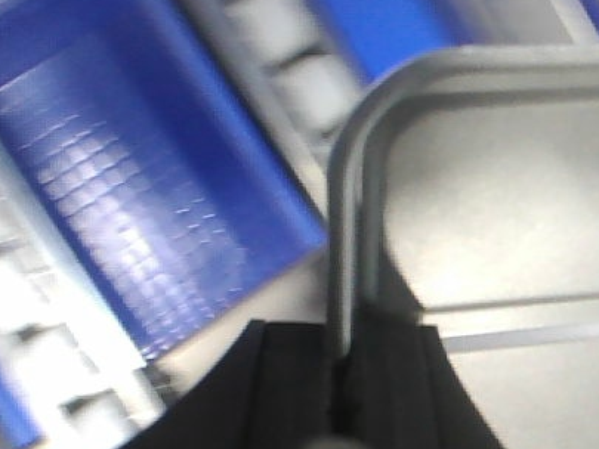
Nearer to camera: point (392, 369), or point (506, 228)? point (392, 369)
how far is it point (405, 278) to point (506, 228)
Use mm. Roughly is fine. 23 mm
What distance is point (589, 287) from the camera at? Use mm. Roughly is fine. 149 mm
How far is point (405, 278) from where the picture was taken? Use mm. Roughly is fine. 135 mm
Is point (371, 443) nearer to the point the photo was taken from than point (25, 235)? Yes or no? yes
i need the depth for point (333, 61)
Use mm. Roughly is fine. 310 mm
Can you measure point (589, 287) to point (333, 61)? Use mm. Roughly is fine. 186 mm
